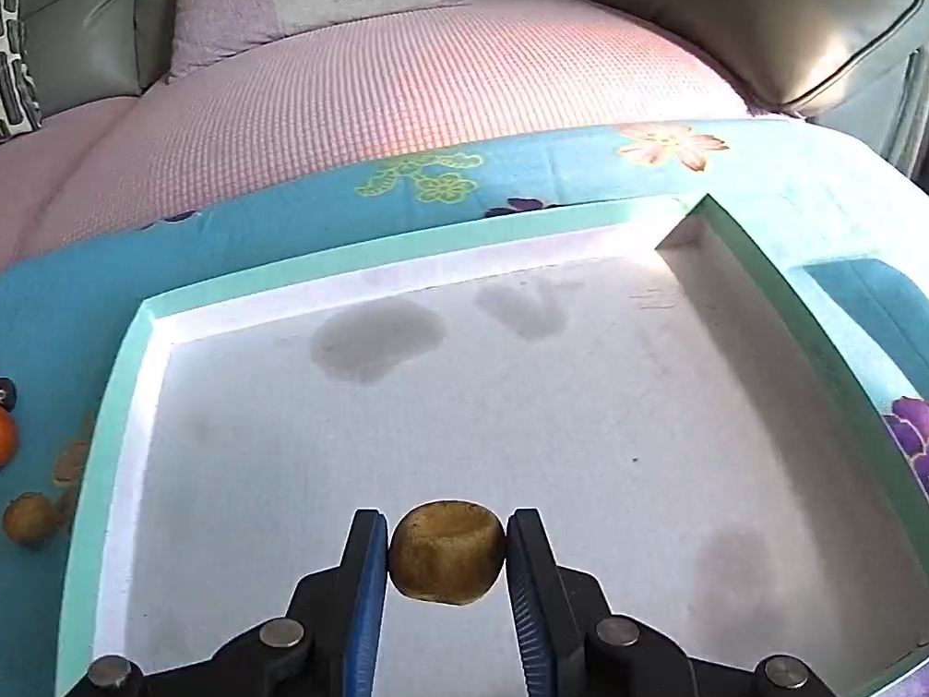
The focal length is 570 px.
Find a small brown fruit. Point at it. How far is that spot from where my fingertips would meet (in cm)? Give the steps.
Where the fingertips would meet: at (445, 536), depth: about 12.9 cm
Small brown fruit: at (445, 556), depth: about 11.3 cm
Forward = object depth - fingertip depth = 11.3 - 12.9 = -1.6 cm
Right of the fingertips: about 0.0 cm
Down from the fingertips: about 0.0 cm
Distance = sqrt(forward^2 + right^2 + down^2) = sqrt((-1.6)^2 + 0.0^2 + 0.0^2) = 1.6 cm
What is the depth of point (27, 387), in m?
0.28
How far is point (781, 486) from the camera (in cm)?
18.2
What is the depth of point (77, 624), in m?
0.15
